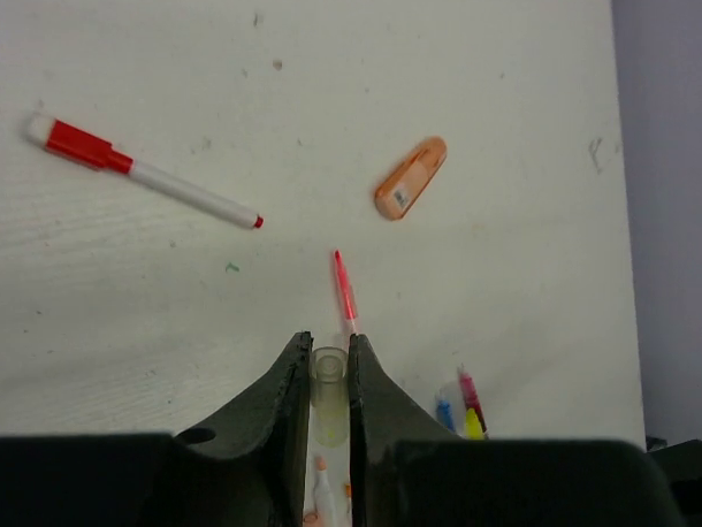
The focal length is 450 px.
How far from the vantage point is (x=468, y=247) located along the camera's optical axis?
384 millimetres

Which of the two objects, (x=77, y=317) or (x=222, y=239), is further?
(x=222, y=239)

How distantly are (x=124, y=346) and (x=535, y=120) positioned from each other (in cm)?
43.0

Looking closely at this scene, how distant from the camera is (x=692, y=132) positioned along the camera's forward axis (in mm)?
582

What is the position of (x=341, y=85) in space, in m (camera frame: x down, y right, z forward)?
(-0.120, -0.006, 0.301)

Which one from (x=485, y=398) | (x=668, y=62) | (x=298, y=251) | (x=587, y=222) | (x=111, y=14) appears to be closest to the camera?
(x=111, y=14)

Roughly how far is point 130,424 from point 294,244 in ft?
0.42

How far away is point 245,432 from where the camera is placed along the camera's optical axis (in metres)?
0.07

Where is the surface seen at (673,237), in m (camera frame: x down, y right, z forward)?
(-0.037, 0.455, 0.614)

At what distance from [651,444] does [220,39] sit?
783 millimetres

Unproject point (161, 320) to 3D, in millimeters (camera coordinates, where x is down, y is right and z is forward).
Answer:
(29, -95, 227)

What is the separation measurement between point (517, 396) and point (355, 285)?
0.749 feet

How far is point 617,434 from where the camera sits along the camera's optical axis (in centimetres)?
57.0

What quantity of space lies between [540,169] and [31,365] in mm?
452

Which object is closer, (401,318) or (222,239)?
(222,239)

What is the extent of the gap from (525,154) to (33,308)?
419 mm

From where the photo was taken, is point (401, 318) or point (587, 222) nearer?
point (401, 318)

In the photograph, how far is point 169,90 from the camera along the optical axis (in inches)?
9.12

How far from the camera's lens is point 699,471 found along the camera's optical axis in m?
0.19

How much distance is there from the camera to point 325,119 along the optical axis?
292 millimetres

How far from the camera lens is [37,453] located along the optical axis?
0.108 ft

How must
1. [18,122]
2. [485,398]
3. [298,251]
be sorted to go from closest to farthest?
1. [18,122]
2. [298,251]
3. [485,398]

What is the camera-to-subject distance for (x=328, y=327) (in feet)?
0.95
